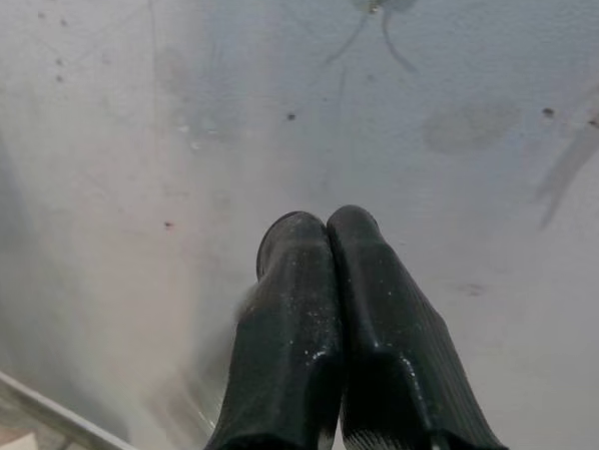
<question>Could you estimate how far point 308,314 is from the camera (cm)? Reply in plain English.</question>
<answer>In this image, the depth of point 308,314 is roughly 6.1 centimeters.</answer>
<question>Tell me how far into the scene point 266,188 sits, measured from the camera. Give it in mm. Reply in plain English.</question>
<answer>From the lens, point 266,188 is about 498 millimeters away.</answer>
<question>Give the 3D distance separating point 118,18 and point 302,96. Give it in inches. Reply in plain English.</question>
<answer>The distance separating point 118,18 and point 302,96 is roughly 10.5 inches.</answer>
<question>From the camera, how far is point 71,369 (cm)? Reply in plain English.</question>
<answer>In camera coordinates, point 71,369 has a depth of 86.9 centimeters.</answer>
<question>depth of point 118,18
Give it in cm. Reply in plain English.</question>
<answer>The depth of point 118,18 is 49.9 centimeters.</answer>
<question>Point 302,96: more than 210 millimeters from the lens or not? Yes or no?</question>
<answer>yes</answer>
